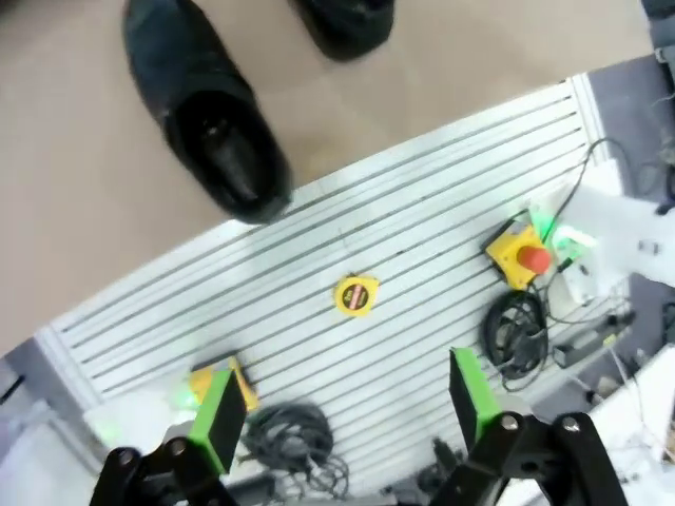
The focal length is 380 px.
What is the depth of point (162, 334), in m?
0.523
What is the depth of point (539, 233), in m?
0.579
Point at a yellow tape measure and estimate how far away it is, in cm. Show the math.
Position in the image: (354, 296)
Edge pixels: (333, 288), (375, 299)
Size in pixels = sqrt((375 - 333)^2 + (299 - 288)^2) = 43 px
True size ≈ 6.2 cm
Depth = focal length * true size / size in pixels = 380 * 6.2 / 43 = 54.8 cm
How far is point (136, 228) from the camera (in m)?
0.349
